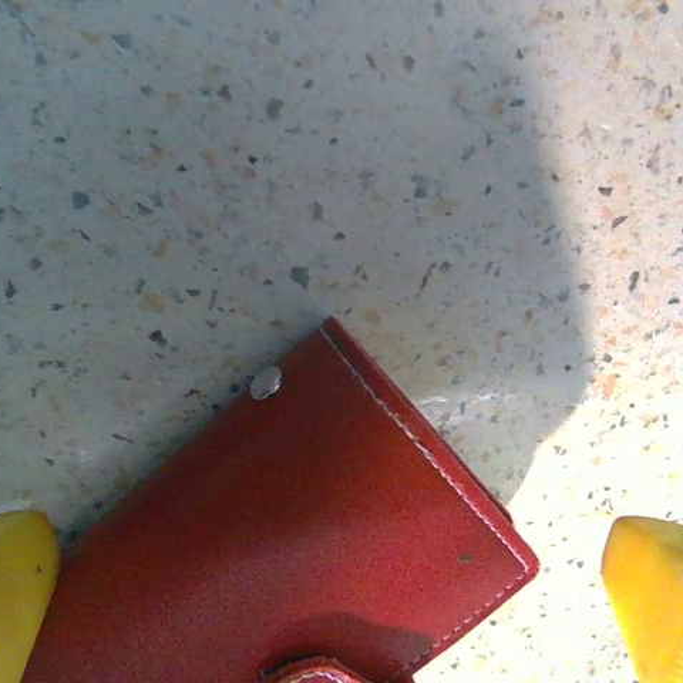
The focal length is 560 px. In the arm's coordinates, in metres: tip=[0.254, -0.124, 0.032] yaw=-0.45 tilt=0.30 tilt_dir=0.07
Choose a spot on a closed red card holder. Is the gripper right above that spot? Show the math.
Closed red card holder: pixel (293, 547)
Spot straight below the gripper: (321, 527)
Error right in the picture ≈ -0.005 m
Error up in the picture ≈ -0.004 m
Picture right, in the arm's axes = (cos(yaw), sin(yaw)) = (cos(-0.45), sin(-0.45)) = (0.900, -0.435)
Picture up, in the arm's axes = (-sin(yaw), cos(yaw)) = (0.435, 0.900)
Move = error right · picture right + error up · picture up = -0.005 · (0.900, -0.435) + (-0.004) · (0.435, 0.900) = (-0.006, -0.001) m
New position = tip + move = (0.254, -0.124) + (-0.006, -0.001) = (0.248, -0.125) m
Distance to move = √((-0.006)² + (-0.001)²) = 0.006 m
Lined up (within 0.02 m)? 0.006 < 0.02, so yes
